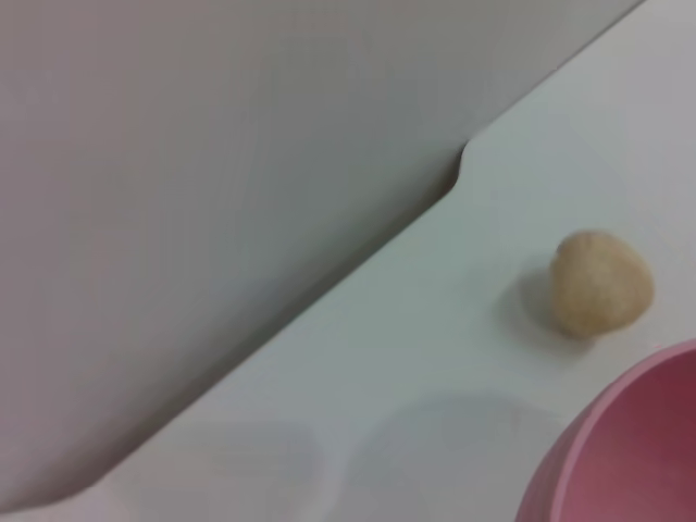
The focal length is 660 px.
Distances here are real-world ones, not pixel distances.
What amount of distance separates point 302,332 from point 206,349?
0.059 meters

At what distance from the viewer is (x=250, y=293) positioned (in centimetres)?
40.2

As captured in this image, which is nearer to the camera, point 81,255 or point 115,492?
point 81,255

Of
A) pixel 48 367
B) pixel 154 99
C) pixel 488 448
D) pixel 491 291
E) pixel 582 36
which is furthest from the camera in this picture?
pixel 582 36

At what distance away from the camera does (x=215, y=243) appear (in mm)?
348

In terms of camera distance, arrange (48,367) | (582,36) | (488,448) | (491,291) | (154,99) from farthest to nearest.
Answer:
1. (582,36)
2. (491,291)
3. (488,448)
4. (48,367)
5. (154,99)

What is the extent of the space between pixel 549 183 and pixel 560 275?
0.401 feet

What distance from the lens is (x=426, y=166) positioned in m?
0.477

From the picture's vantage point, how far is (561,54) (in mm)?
543

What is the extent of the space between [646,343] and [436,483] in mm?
156

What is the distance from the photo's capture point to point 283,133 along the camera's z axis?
1.104 feet

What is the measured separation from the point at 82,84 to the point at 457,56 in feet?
0.837

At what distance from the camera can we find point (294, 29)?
0.986 feet

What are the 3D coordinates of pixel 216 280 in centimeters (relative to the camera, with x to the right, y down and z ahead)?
(-6.9, 0.9, 36.8)

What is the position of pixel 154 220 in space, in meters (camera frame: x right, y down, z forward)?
(-0.085, -0.020, 0.305)

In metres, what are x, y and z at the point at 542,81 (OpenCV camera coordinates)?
(0.164, -0.149, 0.543)

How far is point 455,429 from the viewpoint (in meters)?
0.368

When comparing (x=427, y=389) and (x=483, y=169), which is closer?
(x=427, y=389)

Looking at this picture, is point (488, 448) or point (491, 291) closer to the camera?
point (488, 448)

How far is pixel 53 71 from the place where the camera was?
0.227 metres

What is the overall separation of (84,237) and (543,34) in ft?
1.221

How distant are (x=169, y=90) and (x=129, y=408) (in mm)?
194

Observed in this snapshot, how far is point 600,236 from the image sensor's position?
1.249 feet
